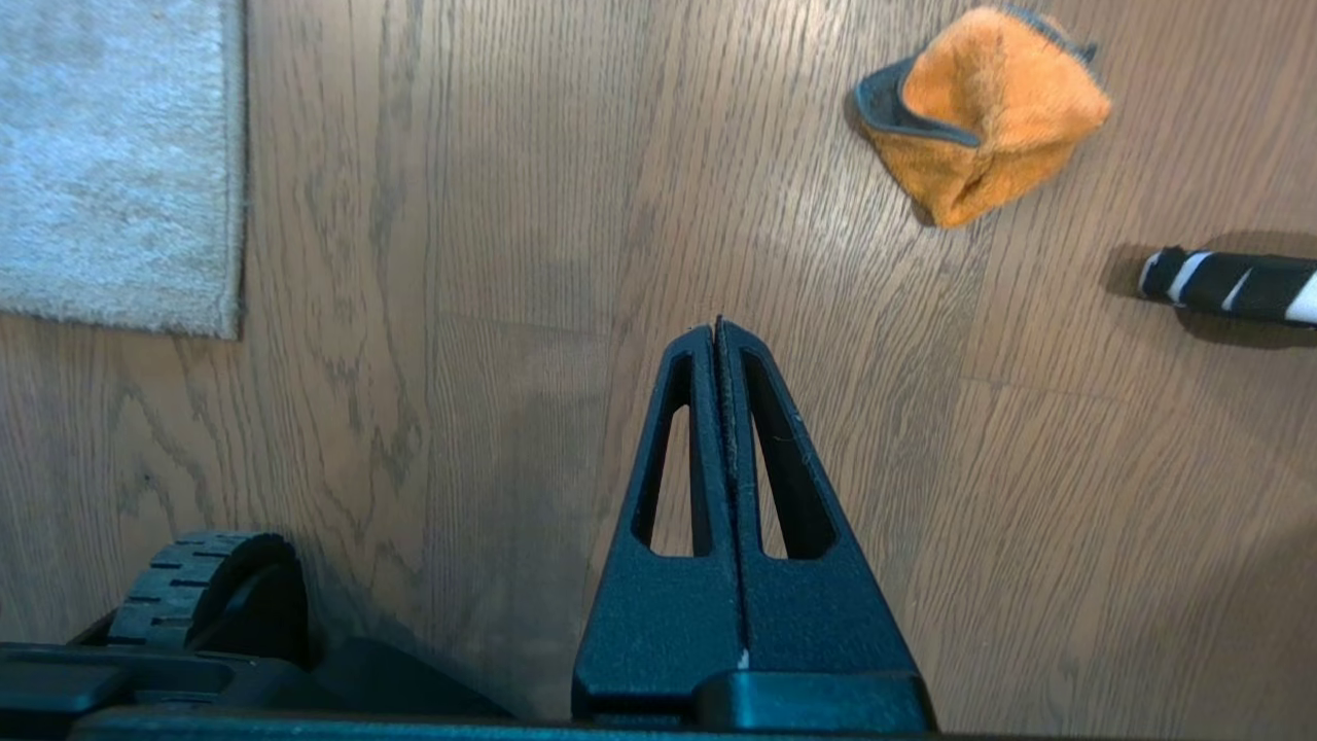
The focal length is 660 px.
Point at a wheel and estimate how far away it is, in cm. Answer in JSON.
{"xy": [189, 593], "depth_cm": 42.0}
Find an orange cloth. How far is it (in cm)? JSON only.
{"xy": [981, 111], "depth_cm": 38.9}
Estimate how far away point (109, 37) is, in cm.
44.0
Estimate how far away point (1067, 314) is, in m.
0.46
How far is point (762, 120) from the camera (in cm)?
44.1
